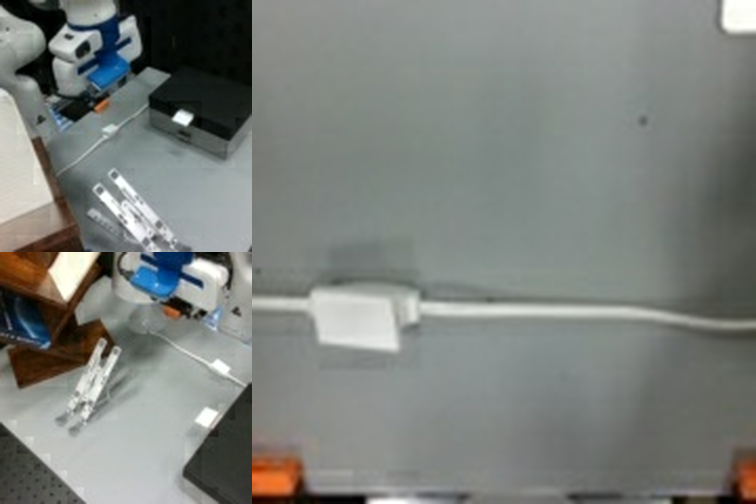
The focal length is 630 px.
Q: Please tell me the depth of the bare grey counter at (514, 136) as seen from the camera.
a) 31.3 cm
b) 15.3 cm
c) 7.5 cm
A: a)
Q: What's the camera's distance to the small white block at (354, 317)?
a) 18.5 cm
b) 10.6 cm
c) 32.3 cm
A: c)
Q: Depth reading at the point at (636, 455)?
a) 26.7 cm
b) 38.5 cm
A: b)
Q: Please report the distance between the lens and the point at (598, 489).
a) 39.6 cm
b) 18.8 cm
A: a)
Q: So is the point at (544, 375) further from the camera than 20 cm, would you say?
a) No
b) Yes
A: b)
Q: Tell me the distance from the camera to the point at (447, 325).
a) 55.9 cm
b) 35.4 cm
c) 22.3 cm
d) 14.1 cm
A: b)
